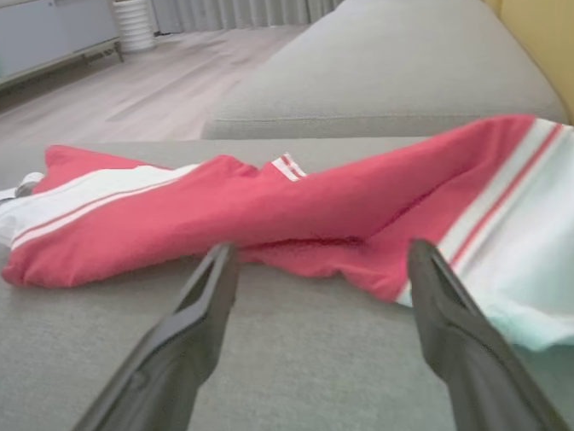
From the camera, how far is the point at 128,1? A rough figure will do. Roughly 324 cm from the viewpoint.
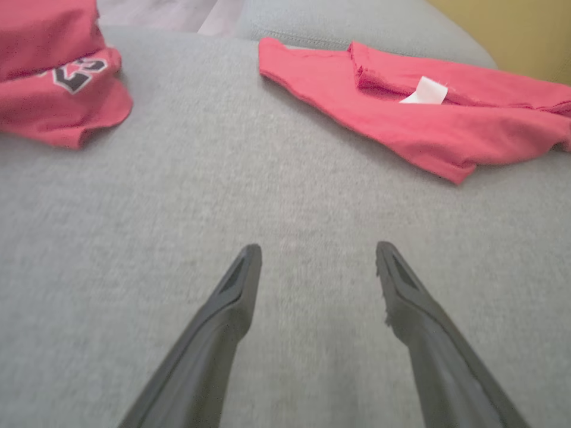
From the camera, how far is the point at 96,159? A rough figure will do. Roughly 18 cm from the viewpoint.
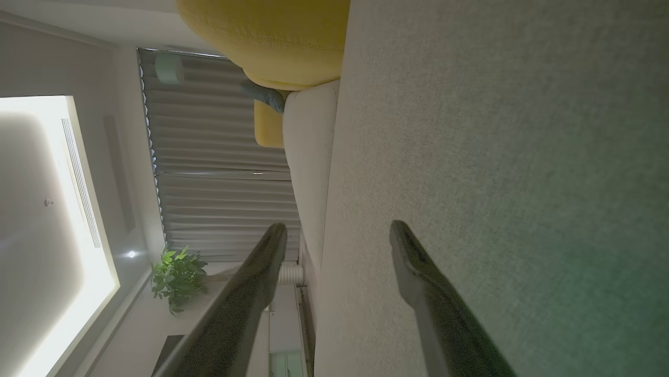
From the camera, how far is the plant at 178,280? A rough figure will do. Roughly 321 cm from the viewpoint.
